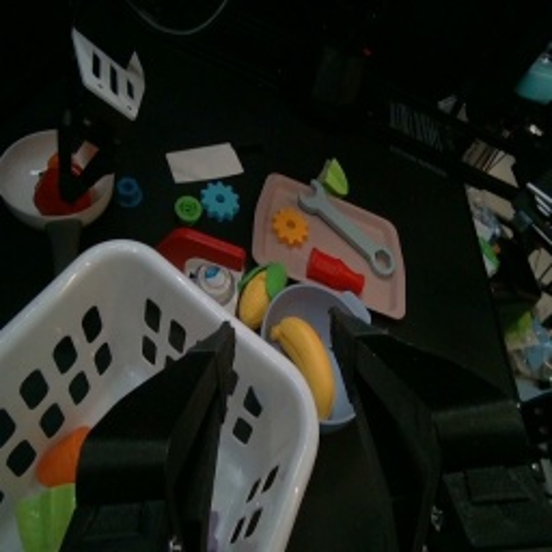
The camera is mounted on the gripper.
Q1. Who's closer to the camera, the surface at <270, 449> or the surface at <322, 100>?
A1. Going with the surface at <270, 449>.

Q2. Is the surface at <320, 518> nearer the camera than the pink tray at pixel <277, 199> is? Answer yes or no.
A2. Yes

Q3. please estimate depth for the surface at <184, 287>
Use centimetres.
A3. Its depth is about 26.5 cm.

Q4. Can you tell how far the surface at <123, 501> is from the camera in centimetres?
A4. About 6.9 cm from the camera.

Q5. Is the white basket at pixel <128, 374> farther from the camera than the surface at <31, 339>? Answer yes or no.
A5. Yes

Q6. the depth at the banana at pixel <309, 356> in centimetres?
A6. Its depth is about 35.0 cm.

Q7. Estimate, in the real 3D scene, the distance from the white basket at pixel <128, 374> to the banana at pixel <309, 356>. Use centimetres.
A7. That's roughly 17.9 cm.

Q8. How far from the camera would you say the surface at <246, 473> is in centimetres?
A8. 31.2 cm from the camera.

